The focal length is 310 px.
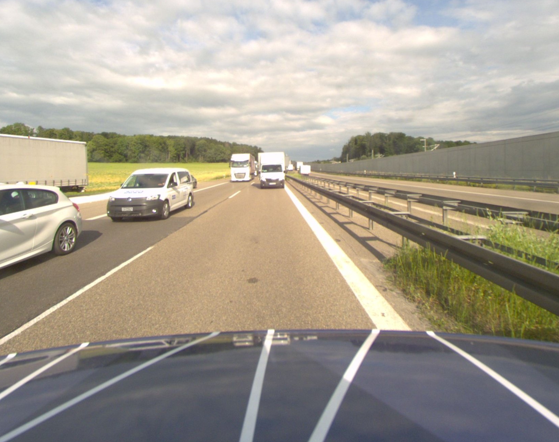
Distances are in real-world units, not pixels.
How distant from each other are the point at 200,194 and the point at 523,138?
31875mm

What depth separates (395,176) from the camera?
49186 mm

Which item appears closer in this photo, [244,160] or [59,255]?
[59,255]

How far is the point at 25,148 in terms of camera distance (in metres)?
17.7

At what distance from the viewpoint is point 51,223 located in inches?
223

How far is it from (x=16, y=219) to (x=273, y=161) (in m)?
22.3

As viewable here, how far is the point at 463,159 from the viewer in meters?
40.1

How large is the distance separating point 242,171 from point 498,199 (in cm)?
3025

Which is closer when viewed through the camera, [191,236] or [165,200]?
[191,236]

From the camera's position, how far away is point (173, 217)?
1167 centimetres

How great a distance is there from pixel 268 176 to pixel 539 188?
20.7 meters

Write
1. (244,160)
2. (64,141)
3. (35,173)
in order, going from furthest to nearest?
1. (244,160)
2. (64,141)
3. (35,173)

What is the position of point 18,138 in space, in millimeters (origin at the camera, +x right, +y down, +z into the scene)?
(-15379, -4840, 17280)

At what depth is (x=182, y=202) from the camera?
12100 mm

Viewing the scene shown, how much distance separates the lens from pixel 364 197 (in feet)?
58.4

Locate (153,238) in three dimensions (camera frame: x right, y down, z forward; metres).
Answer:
(-3.27, 0.41, 8.09)

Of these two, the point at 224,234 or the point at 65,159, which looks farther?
the point at 65,159

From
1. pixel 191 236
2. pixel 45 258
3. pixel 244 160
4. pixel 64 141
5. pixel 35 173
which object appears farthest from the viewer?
pixel 244 160

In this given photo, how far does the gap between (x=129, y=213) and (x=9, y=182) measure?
13.3 metres

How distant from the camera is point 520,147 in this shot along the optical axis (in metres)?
31.2

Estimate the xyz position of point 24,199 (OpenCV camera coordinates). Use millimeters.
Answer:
(-4471, -378, 5301)

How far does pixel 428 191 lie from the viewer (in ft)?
75.9

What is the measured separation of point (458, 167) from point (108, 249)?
1759 inches
